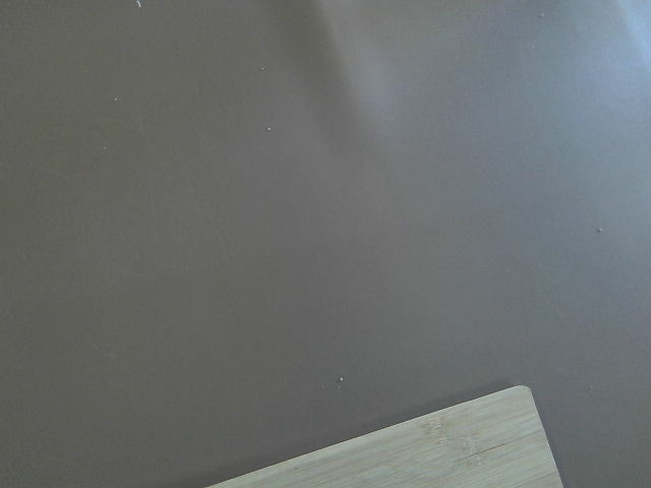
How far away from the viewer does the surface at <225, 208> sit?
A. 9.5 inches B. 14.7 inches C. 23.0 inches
B

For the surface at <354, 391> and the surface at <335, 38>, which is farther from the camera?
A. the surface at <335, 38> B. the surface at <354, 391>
A

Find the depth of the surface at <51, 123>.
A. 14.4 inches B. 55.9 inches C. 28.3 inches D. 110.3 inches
A

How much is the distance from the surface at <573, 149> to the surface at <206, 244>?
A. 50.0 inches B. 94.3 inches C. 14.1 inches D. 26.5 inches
C

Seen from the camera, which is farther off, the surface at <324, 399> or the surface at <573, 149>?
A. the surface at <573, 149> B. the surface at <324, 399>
A

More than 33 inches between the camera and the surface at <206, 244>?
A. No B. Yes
A

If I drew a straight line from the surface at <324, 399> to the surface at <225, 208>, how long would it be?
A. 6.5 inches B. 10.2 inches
A

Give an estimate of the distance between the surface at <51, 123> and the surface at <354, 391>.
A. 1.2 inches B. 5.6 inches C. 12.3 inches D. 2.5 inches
C

